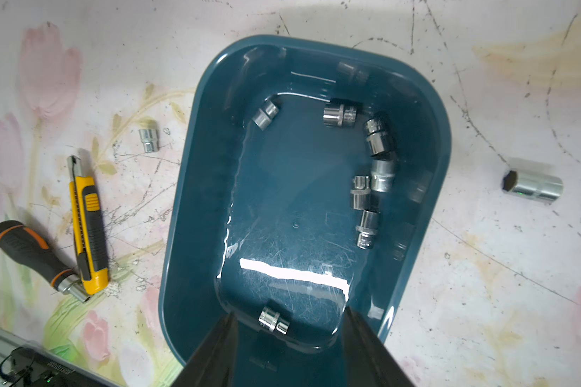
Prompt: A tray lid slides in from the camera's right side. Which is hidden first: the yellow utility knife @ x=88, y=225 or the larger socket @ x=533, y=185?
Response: the larger socket

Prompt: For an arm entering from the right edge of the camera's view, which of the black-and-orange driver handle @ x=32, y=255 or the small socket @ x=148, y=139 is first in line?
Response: the small socket

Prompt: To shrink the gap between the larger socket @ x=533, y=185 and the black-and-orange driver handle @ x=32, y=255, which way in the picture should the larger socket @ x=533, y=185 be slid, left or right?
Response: left

